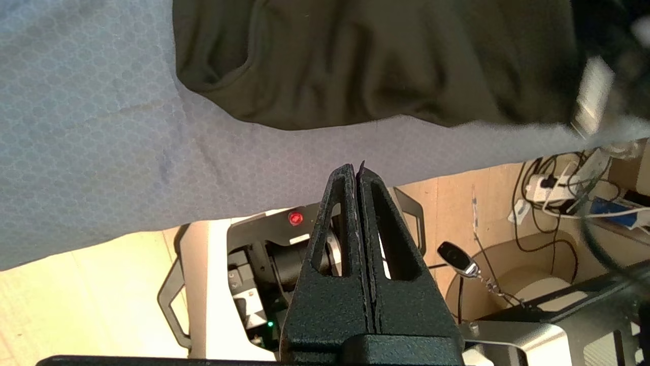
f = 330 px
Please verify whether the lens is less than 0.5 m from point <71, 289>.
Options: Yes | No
No
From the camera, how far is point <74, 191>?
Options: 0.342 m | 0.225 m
0.225 m
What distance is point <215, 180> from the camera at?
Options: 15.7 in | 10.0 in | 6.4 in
10.0 in
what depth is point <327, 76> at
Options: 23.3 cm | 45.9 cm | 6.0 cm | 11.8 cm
23.3 cm
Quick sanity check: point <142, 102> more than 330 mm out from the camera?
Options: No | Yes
No
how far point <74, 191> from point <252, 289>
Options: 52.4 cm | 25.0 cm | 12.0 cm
52.4 cm
